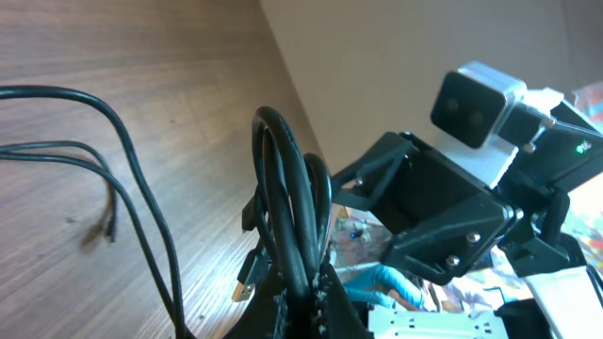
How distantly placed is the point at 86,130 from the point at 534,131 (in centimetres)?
40.8

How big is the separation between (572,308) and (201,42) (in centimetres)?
65.4

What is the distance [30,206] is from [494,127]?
37.7cm

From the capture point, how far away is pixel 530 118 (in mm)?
172

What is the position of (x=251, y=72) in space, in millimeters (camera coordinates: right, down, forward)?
(-117, -222, 695)

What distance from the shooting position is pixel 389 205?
0.24 meters

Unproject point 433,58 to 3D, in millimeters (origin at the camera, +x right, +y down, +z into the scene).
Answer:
(336, -285, 776)

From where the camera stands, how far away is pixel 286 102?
0.83m

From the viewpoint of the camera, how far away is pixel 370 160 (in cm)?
20.2

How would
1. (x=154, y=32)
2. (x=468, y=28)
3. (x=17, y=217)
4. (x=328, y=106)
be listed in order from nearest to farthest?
(x=17, y=217) → (x=154, y=32) → (x=468, y=28) → (x=328, y=106)

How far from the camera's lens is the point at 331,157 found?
3.206ft

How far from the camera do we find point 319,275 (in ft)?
0.27

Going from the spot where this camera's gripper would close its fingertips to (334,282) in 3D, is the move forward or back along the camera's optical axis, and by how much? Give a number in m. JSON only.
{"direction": "back", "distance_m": 0.018}

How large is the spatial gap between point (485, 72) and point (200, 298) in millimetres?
415

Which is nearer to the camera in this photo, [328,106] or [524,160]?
[524,160]

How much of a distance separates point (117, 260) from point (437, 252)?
1.057 ft

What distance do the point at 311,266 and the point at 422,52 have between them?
0.82 m

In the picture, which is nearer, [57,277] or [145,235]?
[57,277]

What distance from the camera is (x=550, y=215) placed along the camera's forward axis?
0.25m

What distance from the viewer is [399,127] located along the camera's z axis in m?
0.87

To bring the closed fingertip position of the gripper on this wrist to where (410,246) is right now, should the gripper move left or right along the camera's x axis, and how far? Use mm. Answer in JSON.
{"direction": "right", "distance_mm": 58}

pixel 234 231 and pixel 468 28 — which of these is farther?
pixel 468 28

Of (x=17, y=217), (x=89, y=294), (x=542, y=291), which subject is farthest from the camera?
(x=542, y=291)

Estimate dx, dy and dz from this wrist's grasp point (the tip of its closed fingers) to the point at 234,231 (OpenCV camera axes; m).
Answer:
(-0.114, 0.069, 0.419)

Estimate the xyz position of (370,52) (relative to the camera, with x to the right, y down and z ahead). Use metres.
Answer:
(0.182, -0.314, 0.810)

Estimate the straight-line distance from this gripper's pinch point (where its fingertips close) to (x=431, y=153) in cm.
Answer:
15.4

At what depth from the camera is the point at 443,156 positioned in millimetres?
210
